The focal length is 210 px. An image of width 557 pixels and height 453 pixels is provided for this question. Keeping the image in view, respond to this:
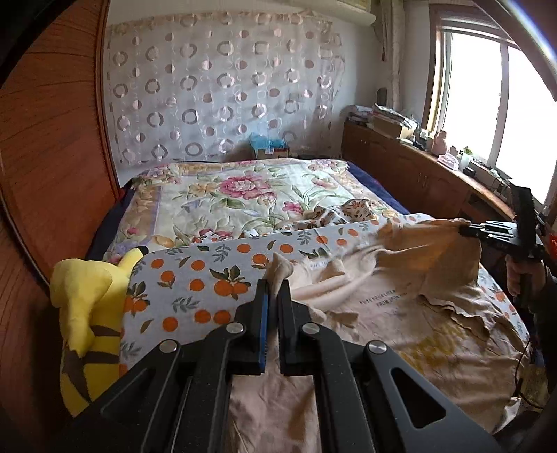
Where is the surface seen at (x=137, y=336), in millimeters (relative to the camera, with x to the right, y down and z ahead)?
(-147, 110, 181)

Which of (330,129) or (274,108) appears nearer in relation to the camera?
(274,108)

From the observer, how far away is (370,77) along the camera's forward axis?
61.44 inches

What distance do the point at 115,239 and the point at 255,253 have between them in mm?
546

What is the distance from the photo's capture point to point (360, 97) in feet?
5.531

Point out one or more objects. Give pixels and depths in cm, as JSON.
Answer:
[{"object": "beige shirt", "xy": [400, 313], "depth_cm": 22.2}, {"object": "bed", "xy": [180, 278], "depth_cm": 25.4}]

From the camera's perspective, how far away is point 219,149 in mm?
1706

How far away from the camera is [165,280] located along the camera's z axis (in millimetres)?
248

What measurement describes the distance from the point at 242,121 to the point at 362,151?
108.4 centimetres

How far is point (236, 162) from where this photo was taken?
1236 millimetres

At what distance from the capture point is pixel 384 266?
292 mm

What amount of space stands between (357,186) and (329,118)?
3.445ft

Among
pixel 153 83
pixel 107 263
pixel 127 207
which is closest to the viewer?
pixel 107 263

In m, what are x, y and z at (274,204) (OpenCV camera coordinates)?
(0.007, -0.124, 0.886)

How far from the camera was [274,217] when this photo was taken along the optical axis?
806 millimetres

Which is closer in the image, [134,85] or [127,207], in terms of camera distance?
[127,207]

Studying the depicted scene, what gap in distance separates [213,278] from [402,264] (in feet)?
0.899

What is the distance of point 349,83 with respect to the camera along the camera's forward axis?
5.172 ft
